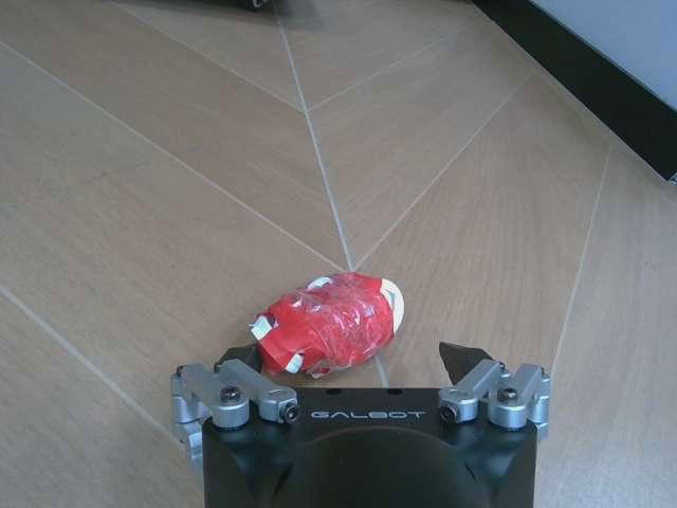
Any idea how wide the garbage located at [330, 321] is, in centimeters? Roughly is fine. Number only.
5
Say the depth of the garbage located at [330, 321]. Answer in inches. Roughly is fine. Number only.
8
